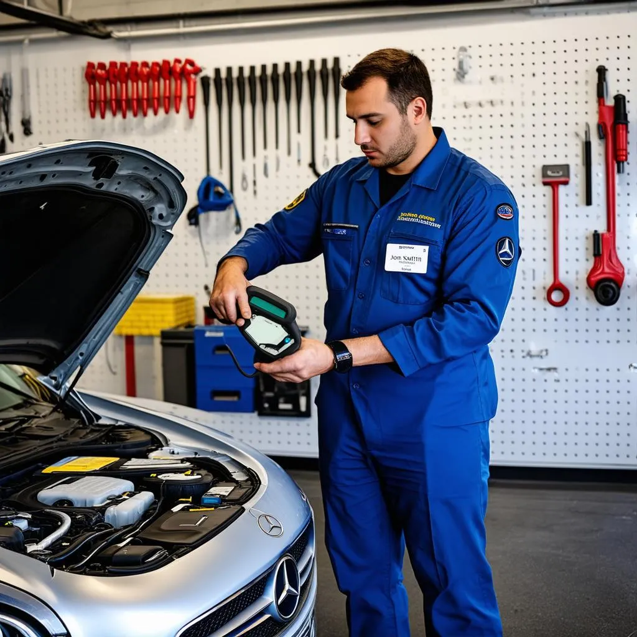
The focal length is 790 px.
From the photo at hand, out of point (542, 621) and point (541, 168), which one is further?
point (541, 168)

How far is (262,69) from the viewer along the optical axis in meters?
4.20

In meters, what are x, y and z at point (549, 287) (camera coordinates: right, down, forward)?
(1.17, -0.16, 4.00)

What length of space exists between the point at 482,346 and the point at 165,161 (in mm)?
924

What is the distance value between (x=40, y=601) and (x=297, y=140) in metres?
3.31

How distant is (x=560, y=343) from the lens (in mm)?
4059

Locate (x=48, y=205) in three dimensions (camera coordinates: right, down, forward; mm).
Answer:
(-632, -265, 1849)

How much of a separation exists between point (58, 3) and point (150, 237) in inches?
106

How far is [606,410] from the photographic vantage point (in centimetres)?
402

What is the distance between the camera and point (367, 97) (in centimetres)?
197

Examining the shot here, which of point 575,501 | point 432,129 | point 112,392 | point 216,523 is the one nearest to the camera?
point 216,523

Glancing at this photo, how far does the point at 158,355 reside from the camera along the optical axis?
439 cm

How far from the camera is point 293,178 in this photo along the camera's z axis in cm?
427

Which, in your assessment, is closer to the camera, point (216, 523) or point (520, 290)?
point (216, 523)

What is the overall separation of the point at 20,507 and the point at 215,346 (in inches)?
95.2

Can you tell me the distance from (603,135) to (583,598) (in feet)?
7.20

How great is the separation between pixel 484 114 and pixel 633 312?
1251mm

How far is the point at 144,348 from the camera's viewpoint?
456 cm

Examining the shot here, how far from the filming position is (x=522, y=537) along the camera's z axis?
3.46m

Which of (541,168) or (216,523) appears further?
(541,168)

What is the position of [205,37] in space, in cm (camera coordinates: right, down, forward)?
(-62, -154, 431)

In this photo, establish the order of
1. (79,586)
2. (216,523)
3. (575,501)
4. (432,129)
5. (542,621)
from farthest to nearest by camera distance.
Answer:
(575,501)
(542,621)
(432,129)
(216,523)
(79,586)

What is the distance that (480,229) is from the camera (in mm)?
1967
